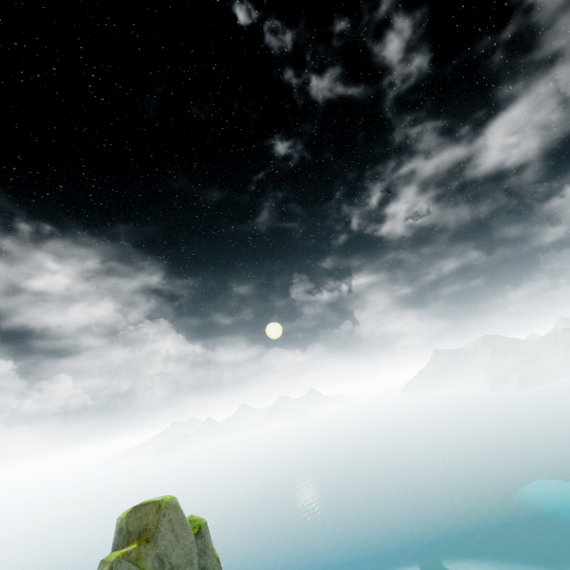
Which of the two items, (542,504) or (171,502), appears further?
(542,504)

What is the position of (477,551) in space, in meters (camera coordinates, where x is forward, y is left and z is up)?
(67.44, -45.63, -63.12)

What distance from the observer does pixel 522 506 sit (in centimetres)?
7388

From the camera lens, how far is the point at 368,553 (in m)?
73.2

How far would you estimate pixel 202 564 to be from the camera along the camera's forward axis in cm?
1114

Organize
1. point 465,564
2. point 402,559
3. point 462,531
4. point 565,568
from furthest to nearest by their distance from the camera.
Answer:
point 462,531 → point 402,559 → point 465,564 → point 565,568

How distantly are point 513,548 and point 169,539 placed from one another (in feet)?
315

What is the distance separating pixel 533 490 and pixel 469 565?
26576mm

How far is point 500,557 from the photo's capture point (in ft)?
208

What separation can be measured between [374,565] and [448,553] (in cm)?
1970

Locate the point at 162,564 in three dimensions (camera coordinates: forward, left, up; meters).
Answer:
(9.85, 4.23, -9.65)

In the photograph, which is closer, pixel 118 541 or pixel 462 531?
pixel 118 541

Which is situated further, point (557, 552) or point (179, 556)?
point (557, 552)

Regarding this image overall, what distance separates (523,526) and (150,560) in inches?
3982

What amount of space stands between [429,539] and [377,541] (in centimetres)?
1433

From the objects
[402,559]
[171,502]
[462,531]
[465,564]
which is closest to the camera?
[171,502]

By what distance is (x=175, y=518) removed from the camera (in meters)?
11.0

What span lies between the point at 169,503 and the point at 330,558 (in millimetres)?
91190

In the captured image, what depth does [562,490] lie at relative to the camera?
70312 millimetres

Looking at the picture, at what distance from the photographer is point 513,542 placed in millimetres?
68375

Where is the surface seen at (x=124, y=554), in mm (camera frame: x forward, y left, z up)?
(9281, 5235, -8774)

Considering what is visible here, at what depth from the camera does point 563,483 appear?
73.2 m

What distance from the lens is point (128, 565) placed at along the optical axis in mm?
9094
